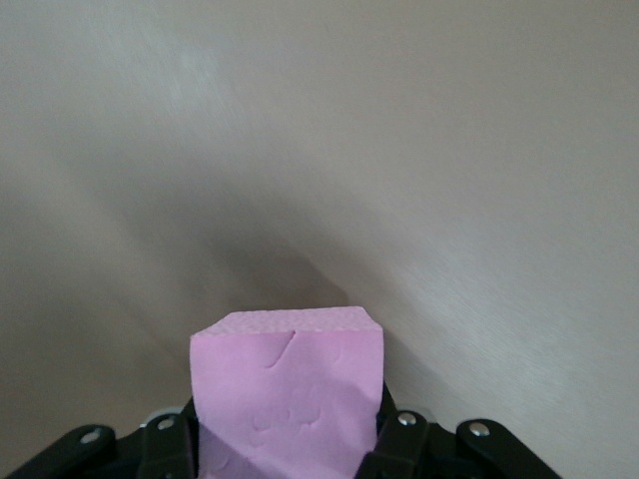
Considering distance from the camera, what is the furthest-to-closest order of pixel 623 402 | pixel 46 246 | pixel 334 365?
pixel 46 246, pixel 623 402, pixel 334 365

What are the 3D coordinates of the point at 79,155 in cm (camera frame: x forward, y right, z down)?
(22.1, -14.0, -5.0)

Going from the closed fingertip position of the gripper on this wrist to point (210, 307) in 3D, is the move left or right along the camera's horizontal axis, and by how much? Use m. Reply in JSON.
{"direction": "left", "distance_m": 0.048}

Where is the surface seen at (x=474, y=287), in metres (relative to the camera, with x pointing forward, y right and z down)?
(0.189, 0.075, 0.023)

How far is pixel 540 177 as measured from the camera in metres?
0.19

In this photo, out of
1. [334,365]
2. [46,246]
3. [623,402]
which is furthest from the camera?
[46,246]

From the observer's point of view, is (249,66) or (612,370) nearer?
(612,370)

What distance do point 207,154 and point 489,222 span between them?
0.15 m

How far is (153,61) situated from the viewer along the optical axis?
0.22 m

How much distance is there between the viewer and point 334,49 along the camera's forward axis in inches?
8.14

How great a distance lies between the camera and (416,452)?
9.6 cm

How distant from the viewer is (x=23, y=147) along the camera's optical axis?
0.743 feet

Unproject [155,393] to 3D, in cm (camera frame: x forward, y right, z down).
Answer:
(20.5, -8.9, 8.2)

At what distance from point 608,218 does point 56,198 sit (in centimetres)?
29.4

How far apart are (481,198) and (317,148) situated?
8.8 centimetres

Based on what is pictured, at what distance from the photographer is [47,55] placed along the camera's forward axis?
9.02 inches

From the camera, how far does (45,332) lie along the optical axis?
0.707 ft

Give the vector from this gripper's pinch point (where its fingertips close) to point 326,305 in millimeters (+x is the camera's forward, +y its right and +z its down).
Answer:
(32, 13, -27)

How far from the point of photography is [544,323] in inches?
7.23

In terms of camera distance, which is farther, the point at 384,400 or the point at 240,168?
the point at 240,168

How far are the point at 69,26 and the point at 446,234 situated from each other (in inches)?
9.82

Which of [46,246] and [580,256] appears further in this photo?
[46,246]

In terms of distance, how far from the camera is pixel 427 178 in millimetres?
196

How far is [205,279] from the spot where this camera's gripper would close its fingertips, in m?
0.08

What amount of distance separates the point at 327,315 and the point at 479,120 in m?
0.13

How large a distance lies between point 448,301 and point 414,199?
54 millimetres

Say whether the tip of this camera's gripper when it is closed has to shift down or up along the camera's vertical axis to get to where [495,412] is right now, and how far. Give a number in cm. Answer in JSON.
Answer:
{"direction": "down", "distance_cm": 2.2}
